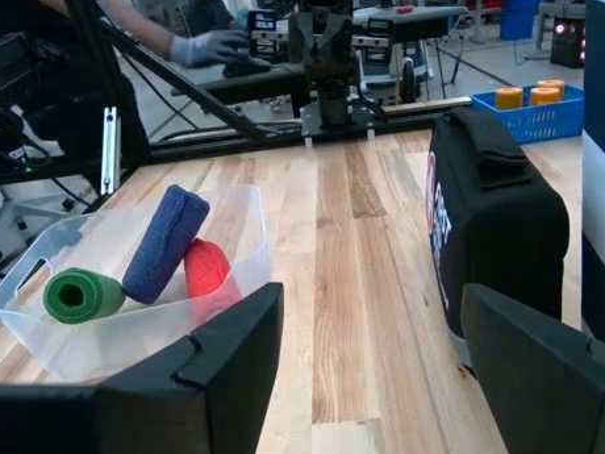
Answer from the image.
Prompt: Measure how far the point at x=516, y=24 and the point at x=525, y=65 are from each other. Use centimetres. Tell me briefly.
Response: roughly 118.1 cm

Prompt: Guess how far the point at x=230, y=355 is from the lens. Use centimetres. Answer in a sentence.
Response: It's about 6.9 cm away.

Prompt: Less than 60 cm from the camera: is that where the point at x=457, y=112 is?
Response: Yes

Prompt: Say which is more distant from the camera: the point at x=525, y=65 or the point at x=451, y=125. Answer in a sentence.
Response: The point at x=525, y=65 sits farther back.

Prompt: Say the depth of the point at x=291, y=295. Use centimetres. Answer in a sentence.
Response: That's 38.5 cm.

